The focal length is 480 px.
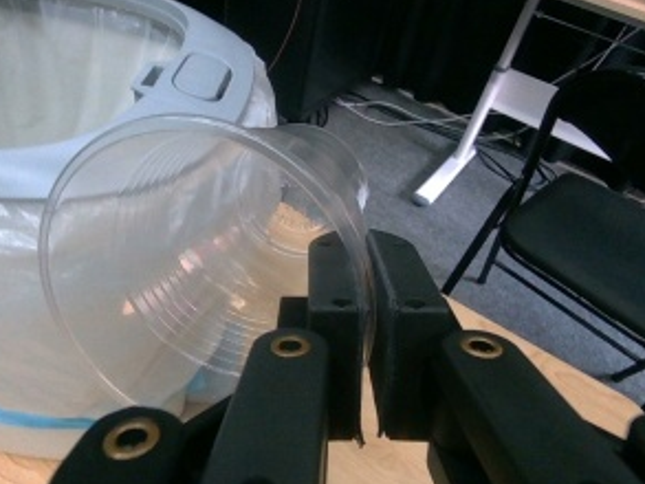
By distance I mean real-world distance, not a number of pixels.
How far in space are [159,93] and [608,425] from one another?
1.474 ft

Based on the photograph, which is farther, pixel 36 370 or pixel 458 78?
pixel 458 78

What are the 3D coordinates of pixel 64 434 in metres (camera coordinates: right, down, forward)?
(-0.150, 0.112, 0.271)

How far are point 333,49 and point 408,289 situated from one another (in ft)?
5.767

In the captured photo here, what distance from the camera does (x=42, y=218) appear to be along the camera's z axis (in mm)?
136

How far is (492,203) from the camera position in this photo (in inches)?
68.15

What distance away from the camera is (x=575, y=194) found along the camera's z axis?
1.024 metres

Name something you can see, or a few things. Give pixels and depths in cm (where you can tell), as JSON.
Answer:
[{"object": "cup", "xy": [197, 262]}, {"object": "bin", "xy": [64, 108], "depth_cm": 32.0}]

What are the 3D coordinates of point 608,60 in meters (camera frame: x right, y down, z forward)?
(0.965, -0.613, 1.640)

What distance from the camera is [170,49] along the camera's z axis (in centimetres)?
28.1

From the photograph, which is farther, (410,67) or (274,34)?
(410,67)

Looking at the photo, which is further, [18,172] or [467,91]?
[467,91]

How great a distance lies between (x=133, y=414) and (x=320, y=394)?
24 millimetres

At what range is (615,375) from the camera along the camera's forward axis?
1241 mm

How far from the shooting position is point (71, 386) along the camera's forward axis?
0.671ft

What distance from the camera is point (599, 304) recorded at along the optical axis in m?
0.818

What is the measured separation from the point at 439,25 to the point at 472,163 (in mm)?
590

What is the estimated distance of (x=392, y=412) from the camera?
81 millimetres
